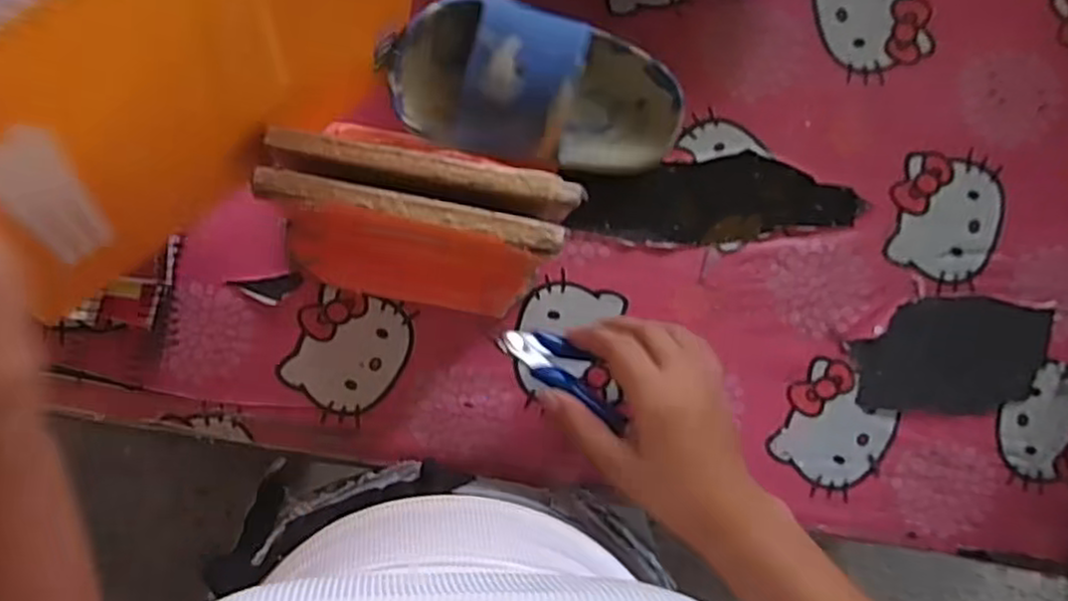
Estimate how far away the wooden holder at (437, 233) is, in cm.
41.0
